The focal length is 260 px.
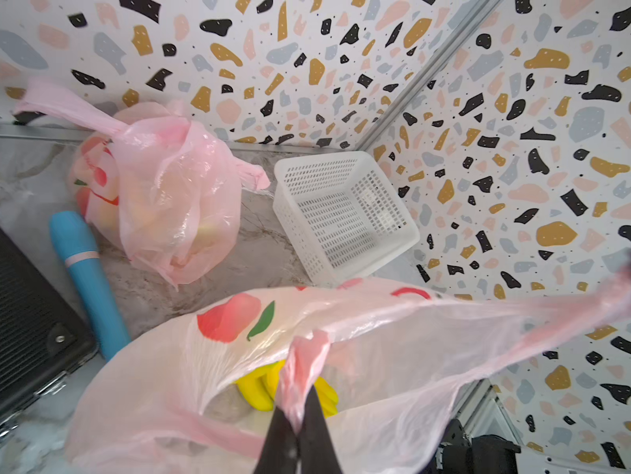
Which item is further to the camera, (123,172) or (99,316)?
(99,316)

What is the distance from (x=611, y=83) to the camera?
1.817 ft

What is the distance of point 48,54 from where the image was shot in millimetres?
339

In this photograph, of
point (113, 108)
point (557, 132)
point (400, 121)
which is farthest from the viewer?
point (400, 121)

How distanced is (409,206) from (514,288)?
13.16 inches

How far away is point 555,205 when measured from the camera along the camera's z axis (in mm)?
627

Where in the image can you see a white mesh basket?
(344, 213)

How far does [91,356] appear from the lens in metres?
0.286

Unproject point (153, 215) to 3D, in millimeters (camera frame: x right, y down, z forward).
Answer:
(-189, -23, 298)

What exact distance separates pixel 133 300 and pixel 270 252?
24.8 cm

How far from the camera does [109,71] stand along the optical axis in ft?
1.288

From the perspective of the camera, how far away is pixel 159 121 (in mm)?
310

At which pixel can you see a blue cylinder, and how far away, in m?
[86, 278], 0.318 m

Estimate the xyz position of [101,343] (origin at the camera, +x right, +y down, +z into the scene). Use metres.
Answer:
(-0.264, 0.123, 0.306)

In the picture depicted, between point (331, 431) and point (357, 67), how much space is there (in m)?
0.688

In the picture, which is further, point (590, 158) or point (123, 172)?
point (590, 158)

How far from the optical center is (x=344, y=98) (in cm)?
70.5

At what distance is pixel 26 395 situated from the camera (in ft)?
0.751

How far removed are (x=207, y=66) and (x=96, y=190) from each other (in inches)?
11.19
